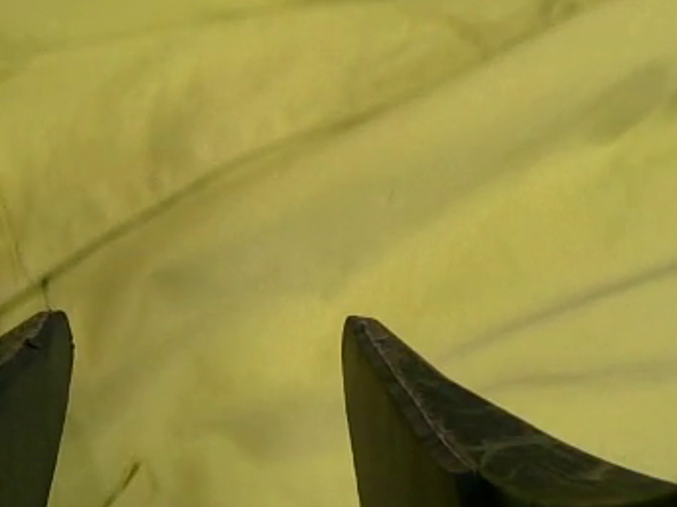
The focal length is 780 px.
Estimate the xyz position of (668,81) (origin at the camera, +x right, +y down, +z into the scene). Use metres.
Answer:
(0.094, -0.050, 0.236)

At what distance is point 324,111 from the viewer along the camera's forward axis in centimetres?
22.8

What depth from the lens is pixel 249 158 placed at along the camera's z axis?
0.726 ft

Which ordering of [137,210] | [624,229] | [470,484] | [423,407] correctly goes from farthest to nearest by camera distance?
[624,229], [137,210], [423,407], [470,484]

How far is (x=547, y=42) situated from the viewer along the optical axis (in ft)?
0.761

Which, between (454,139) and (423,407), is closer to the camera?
(423,407)

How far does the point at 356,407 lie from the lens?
13.4 centimetres

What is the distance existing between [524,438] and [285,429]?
174 millimetres

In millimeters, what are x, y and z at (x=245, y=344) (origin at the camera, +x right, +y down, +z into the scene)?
(-29, 28, 241)

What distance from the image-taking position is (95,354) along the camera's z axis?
0.721 ft

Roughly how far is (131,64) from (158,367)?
0.094 metres

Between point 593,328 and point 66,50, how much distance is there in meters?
0.204

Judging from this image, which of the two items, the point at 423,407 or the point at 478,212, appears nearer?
the point at 423,407

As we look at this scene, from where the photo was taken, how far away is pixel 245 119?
223 mm

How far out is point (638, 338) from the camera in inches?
12.00

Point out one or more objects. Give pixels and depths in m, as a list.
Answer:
- cloth [405, 64]: 0.239 m

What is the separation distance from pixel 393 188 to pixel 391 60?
40 mm

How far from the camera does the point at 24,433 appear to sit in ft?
0.375
